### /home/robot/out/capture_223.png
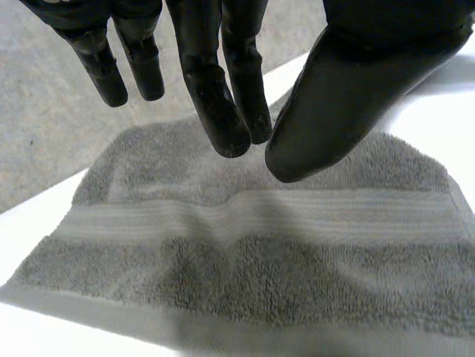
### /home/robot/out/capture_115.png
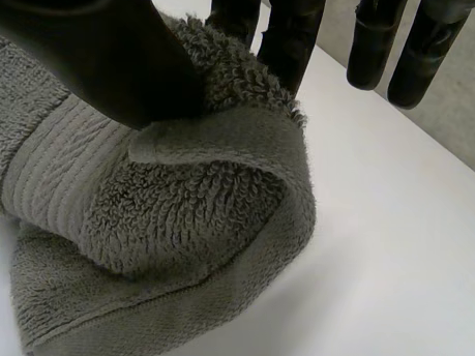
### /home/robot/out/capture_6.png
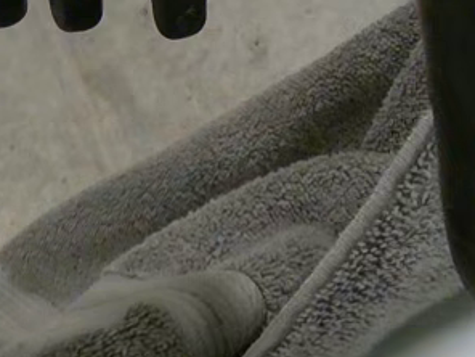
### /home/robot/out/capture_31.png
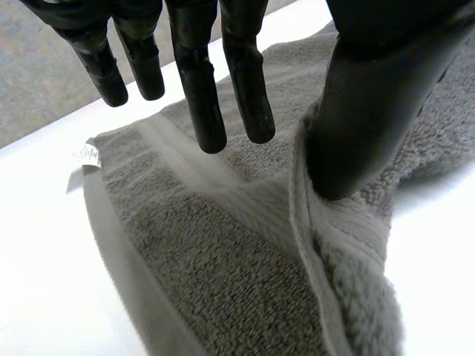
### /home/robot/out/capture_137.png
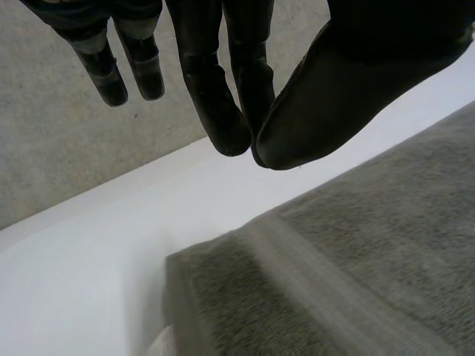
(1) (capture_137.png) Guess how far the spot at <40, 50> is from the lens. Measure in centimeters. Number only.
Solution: 51.0
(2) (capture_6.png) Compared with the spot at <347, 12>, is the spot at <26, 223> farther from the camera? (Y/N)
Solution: N
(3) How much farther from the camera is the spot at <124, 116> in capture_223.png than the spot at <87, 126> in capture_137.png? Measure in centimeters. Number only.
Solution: 11.2
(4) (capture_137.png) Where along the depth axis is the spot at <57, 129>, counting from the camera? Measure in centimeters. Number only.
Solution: 55.2
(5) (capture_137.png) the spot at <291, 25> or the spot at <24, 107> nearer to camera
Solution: spot at <24, 107>
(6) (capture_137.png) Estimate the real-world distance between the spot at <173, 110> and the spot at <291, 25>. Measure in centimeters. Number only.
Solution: 35.2
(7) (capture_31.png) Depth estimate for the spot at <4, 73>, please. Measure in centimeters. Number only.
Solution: 53.6
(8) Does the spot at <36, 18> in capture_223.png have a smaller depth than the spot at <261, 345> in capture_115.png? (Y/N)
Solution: N
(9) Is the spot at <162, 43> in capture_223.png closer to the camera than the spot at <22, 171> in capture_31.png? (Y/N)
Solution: N
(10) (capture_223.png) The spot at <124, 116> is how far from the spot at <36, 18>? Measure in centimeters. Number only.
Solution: 24.0
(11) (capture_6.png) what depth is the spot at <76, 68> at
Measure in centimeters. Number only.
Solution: 60.1
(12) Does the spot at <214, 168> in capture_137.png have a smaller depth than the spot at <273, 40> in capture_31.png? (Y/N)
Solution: Y
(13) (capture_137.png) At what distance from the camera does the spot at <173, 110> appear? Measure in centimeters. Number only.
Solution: 63.3
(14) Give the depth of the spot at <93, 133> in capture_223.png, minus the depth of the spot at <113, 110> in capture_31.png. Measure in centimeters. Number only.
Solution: 10.9
